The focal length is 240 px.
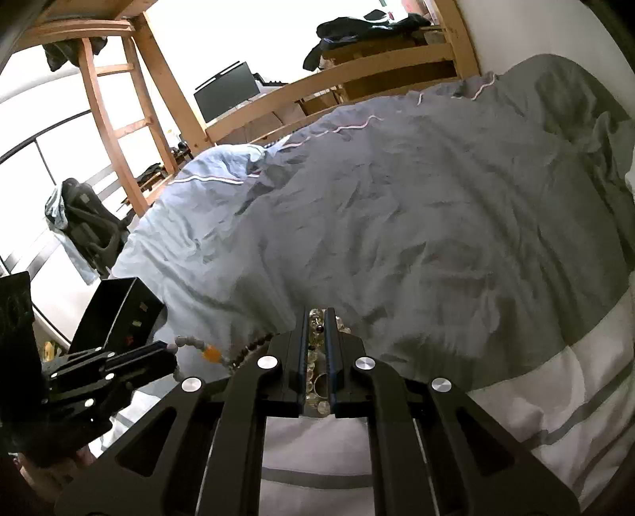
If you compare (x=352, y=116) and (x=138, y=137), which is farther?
(x=138, y=137)

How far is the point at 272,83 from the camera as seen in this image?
1594 millimetres

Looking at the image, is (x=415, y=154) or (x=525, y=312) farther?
(x=415, y=154)

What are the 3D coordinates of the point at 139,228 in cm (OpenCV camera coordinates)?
(-41.5, -6.5, 45.6)

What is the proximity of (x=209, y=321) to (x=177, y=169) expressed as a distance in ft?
2.914

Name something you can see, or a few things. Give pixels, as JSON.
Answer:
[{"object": "orange bead", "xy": [210, 352]}, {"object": "clear crystal bead bracelet", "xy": [315, 359]}]

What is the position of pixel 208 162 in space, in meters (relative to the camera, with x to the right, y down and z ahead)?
(-0.293, -0.252, 0.575)

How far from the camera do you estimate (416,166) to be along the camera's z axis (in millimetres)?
278

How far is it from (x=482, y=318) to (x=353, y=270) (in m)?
0.116

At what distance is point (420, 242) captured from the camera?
193 millimetres

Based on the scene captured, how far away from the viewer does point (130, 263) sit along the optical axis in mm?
386

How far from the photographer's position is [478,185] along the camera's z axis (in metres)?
0.200

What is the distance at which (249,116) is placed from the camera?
2.517 feet

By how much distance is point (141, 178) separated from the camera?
5.123ft

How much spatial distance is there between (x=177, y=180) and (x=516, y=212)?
684 millimetres

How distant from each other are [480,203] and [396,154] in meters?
0.169

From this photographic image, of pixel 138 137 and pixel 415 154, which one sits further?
pixel 138 137

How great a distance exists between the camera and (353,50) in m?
0.659
